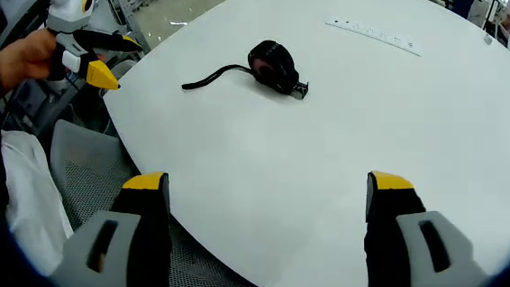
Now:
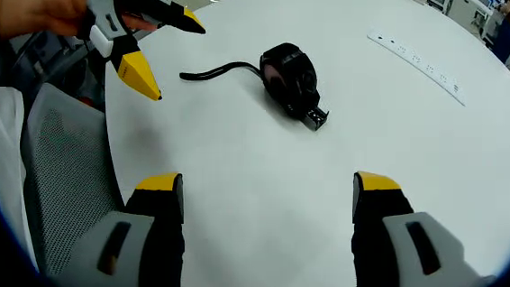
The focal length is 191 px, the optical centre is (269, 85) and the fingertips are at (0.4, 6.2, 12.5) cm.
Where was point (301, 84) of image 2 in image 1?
[284, 66]
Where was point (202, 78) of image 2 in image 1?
[202, 84]
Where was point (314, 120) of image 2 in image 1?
[299, 91]
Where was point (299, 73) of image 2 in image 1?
[281, 59]
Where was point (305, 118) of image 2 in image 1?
[292, 92]
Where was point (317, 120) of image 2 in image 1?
[301, 90]
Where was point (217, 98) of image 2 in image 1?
[218, 97]
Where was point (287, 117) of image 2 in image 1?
[278, 94]
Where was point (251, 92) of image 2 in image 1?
[245, 85]
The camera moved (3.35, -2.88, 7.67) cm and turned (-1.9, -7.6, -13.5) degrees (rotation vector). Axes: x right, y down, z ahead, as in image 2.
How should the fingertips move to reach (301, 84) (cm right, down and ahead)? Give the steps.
In image 1: (284, 66)
Lens distortion: small
Corrected for the turn = (284, 66) rotated by (1.9, 7.6, 13.5) degrees = (315, 66)
Parallax in y = 66 − 84 = -18 px
Pixels from centre = 66 − 85 = -19 px
Depth = (focal length × move down − pixels from centre × move ahead) / parallax = (191 × (-2.88) − (-19) × 7.67) / (-18) = (-550.08 − (-145.73)) / (-18) = -404.35 / (-18) = 22.5 cm
Right of the camera = (x − centre x) × depth / focal length = (301 − 269) × 22.5 / 191 = 3.8 cm
Down from the camera = (y − centre y) × depth / focal length = (84 − 85) × 22.5 / 191 = -0.1 cm
Offset = (right, down, depth) − fingertips = (3.8, -0.1, 22.5) − (0.4, 6.2, 12.5) = (3.4, -6.3, 10.0) cm
Between the fingers? no
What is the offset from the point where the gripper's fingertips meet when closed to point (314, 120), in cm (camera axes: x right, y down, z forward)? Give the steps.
In image 1: (299, 91)
Lens distortion: small
Corrected for the turn = (299, 91) rotated by (1.9, 7.6, 13.5) degrees = (324, 95)
Parallax in y = 95 − 120 = -25 px
Pixels from centre = 95 − 85 = 10 px
Depth = (focal length × move down − pixels from centre × move ahead) / parallax = (191 × (-2.88) − 10 × 7.67) / (-25) = (-550.08 − 76.7) / (-25) = -626.78 / (-25) = 25.1 cm
Right of the camera ≈ 6.1 cm
Down from the camera ≈ 4.8 cm
Offset = (right, down, depth) − fingertips = (6.1, 4.8, 25.1) − (0.4, 6.2, 12.5) = (5.7, -1.4, 12.6) cm
Between the fingers? no
